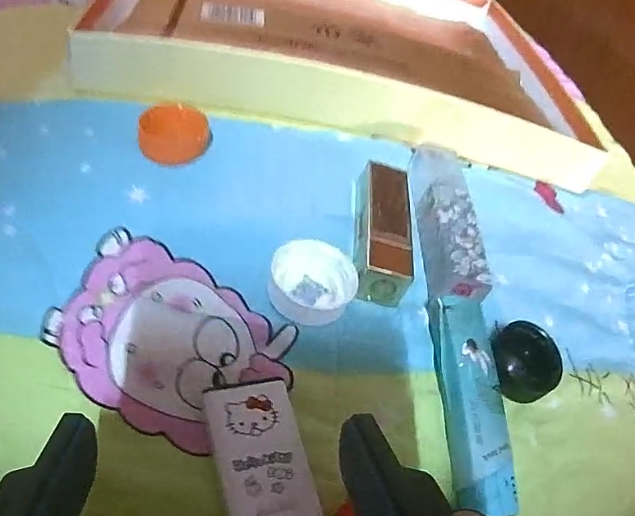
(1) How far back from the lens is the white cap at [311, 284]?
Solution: Approximately 17.0 centimeters.
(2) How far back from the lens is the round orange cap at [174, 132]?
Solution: Approximately 20.1 centimeters.
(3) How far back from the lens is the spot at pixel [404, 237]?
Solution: Approximately 18.8 centimeters.
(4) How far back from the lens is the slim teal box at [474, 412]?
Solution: Approximately 15.7 centimeters.
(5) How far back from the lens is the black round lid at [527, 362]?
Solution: Approximately 17.6 centimeters.
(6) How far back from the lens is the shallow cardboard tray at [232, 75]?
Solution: Approximately 22.2 centimeters.
